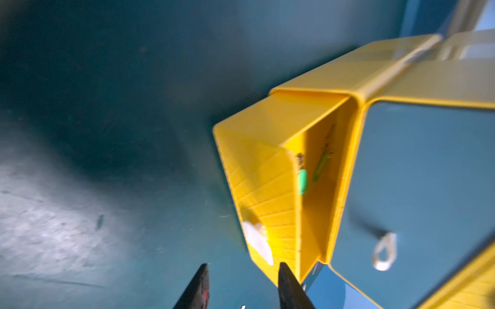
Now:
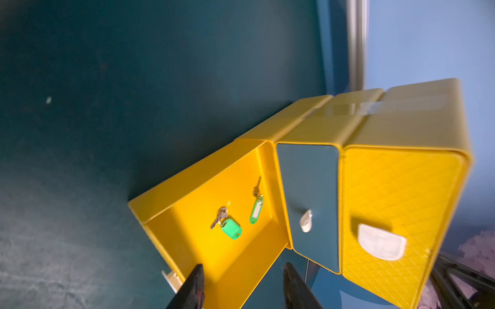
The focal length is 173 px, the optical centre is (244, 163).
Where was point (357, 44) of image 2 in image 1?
out of view
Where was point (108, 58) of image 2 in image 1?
out of view
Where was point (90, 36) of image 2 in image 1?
out of view
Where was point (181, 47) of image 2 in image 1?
out of view
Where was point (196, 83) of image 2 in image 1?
out of view
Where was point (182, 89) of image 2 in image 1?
out of view
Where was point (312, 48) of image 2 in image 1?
out of view
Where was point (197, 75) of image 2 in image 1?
out of view
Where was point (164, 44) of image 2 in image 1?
out of view
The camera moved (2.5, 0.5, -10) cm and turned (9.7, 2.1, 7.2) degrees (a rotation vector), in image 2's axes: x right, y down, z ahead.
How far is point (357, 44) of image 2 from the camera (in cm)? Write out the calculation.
Same point in image 1: out of view, so can't triangulate
Depth ≈ 36.5 cm
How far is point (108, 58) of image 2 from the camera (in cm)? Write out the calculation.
Same point in image 1: out of view, so can't triangulate
Depth ≈ 14.7 cm
